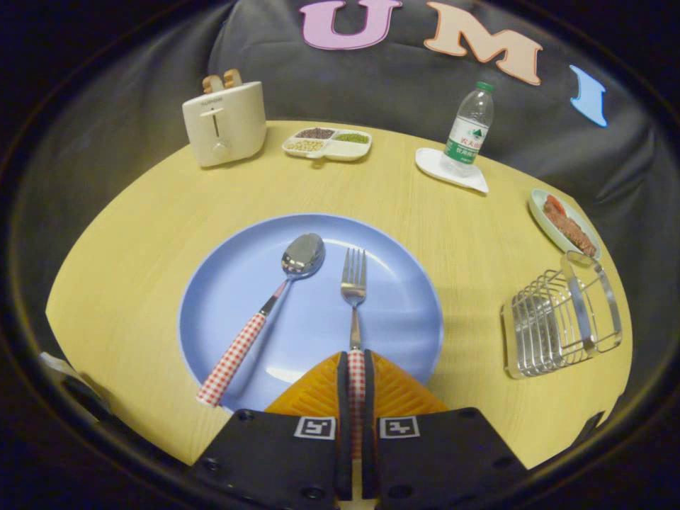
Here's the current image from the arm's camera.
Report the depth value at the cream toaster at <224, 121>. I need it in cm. 27.5 cm
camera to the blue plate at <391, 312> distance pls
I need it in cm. 18.8 cm
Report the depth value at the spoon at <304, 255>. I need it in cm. 21.5 cm
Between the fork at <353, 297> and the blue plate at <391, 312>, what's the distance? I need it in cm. 3.5 cm
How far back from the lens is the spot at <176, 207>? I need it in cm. 28.4 cm
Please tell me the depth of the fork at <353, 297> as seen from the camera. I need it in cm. 19.3 cm
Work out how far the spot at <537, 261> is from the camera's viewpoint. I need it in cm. 24.6 cm
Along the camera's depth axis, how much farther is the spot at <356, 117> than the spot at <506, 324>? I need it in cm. 37.1 cm
